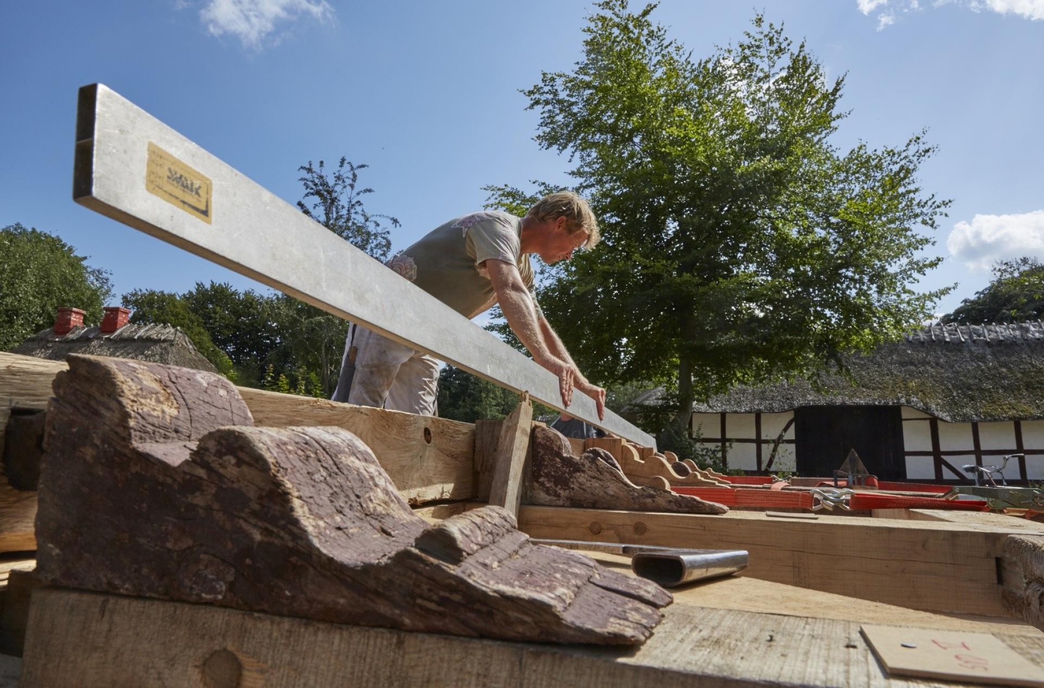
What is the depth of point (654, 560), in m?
1.249
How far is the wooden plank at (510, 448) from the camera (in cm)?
186.4
